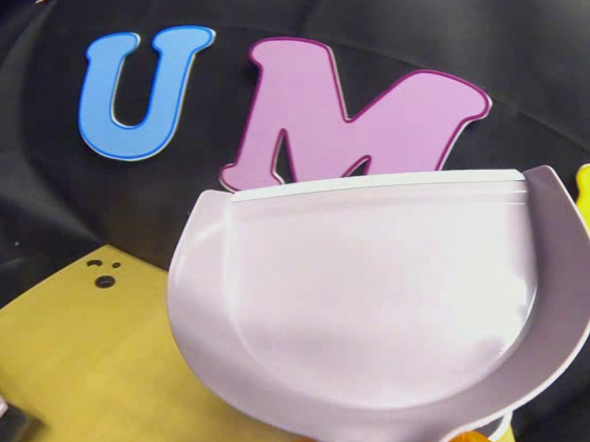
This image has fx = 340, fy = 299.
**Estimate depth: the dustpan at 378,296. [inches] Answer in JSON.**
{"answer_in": 6.4}

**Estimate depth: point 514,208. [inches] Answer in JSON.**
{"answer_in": 6.1}

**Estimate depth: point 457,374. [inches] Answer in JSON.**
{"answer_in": 5.1}

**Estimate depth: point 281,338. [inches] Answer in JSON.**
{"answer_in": 6.6}

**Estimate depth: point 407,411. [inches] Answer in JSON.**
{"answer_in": 4.8}

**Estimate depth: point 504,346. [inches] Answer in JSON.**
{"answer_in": 5.0}

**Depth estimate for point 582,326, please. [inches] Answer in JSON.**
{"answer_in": 3.7}

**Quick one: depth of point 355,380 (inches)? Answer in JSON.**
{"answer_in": 5.7}

